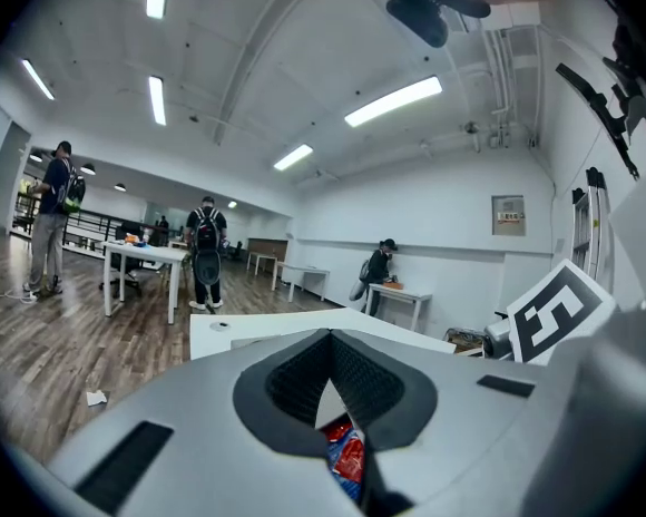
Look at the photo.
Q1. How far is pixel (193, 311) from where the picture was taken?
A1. 1.88 m

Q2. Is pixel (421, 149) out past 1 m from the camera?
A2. yes

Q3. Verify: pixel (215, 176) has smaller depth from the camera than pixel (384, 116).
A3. no

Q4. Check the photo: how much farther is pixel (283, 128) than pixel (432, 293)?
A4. 0.49 m

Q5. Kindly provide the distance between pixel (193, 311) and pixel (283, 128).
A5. 3.50 m

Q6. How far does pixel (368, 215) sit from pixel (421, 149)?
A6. 1.55 m

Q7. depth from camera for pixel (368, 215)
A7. 3.19 m

